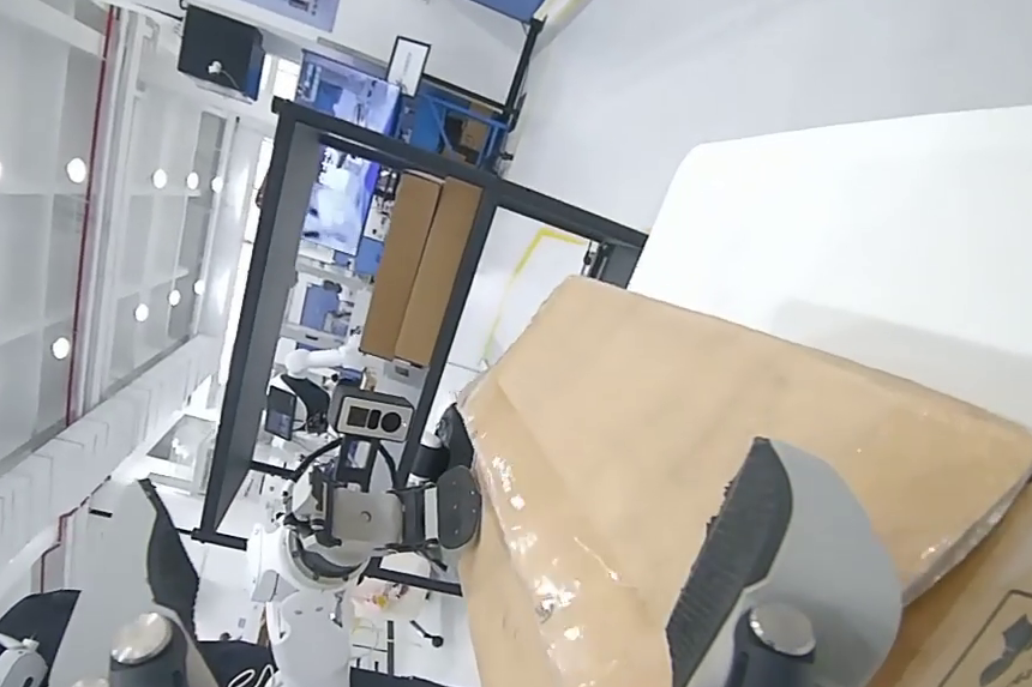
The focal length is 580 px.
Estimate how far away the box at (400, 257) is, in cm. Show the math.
Real span ≈ 30.1 cm
Opposite edges: (374, 355), (422, 176)
Span in pixels = sqrt((422 - 374)^2 + (355 - 176)^2) = 185 px
Distance = focal length * real span / span in pixels = 580 * 30.1 / 185 = 94.4 cm
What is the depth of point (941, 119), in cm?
33.0
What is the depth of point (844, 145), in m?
0.406
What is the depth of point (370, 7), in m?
3.802
